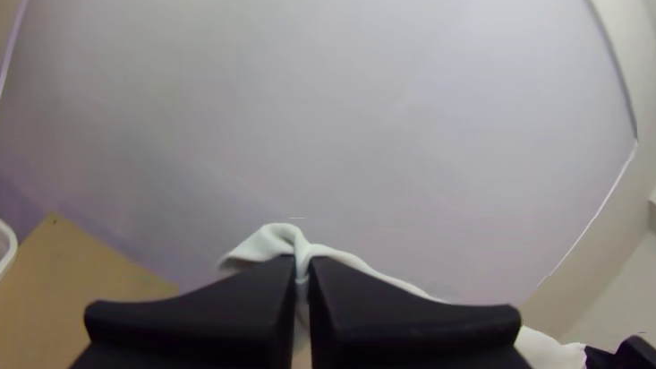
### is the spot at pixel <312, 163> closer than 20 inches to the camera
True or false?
false

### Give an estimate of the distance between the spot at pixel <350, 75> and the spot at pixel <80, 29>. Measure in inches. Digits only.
23.4

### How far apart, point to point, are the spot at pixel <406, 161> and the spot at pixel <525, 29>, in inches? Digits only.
17.8

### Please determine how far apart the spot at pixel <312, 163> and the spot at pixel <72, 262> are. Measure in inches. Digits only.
21.0

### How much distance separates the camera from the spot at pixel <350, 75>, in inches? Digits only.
22.5

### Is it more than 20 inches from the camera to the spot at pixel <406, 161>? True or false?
true

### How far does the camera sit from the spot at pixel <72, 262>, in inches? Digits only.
16.6

